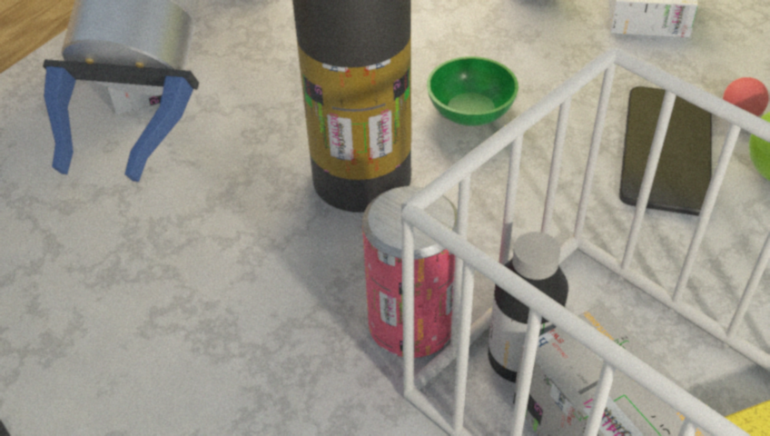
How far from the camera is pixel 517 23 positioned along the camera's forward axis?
966mm

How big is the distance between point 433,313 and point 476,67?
0.32m

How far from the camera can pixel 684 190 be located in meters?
0.78

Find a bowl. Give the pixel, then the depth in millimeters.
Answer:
[472, 90], 884 millimeters

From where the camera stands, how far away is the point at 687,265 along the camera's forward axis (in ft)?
2.18

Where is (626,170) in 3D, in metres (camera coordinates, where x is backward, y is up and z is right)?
(-0.801, 0.042, 0.211)

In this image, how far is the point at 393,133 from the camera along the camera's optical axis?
2.404 ft

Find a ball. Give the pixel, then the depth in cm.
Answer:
(747,95), 82.5 cm

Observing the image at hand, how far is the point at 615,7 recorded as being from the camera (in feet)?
3.05

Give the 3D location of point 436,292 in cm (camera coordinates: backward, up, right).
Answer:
(-62.7, -5.1, 3.5)

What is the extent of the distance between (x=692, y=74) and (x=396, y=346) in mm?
441

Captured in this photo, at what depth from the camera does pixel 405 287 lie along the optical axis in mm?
564

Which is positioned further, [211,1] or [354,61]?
[211,1]

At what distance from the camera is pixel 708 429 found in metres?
0.42

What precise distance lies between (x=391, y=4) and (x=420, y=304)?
0.21 metres

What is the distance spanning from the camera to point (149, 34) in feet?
1.84

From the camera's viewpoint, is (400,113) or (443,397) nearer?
(443,397)

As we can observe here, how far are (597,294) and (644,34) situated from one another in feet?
1.15
